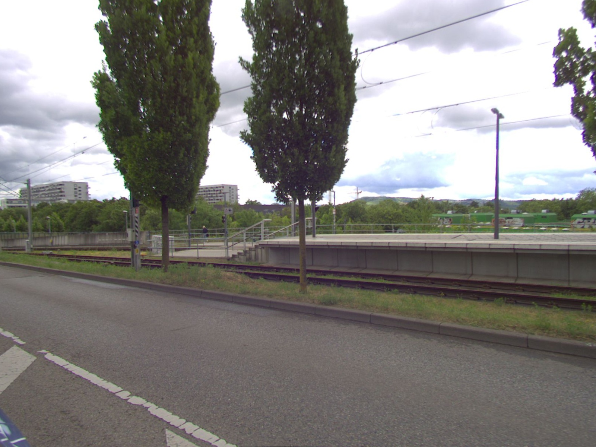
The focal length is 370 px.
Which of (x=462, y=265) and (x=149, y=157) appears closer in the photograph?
(x=149, y=157)

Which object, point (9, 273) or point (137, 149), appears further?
point (9, 273)

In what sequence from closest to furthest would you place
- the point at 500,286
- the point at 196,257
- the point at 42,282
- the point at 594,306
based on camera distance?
1. the point at 594,306
2. the point at 500,286
3. the point at 42,282
4. the point at 196,257

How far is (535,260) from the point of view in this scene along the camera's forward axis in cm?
1077

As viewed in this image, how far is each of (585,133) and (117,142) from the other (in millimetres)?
10935

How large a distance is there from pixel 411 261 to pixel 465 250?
69.2 inches

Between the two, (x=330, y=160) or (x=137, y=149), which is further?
(x=137, y=149)

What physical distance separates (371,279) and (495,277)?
11.5 feet

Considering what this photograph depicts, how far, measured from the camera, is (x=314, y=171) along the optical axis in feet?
25.2

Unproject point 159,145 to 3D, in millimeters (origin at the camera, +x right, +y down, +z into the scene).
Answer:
(-3976, -2200, 10527)

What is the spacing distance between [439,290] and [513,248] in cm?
282

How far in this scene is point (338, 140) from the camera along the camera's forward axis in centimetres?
789

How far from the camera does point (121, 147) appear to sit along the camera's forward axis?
35.0 ft

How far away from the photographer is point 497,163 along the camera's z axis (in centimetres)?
1274

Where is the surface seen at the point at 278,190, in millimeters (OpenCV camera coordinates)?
(-474, -758, 8896)

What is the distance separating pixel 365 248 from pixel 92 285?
8.87 meters

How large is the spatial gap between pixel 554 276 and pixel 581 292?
1.70 m

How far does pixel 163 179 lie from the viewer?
10.9 m

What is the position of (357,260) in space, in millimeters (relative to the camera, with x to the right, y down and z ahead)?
(2230, 1331, 14041)

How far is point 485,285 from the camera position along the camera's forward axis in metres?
10.3

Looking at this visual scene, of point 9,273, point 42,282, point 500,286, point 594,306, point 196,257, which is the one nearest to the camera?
point 594,306

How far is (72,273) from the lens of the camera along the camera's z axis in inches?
477

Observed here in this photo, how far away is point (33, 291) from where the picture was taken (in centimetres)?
916
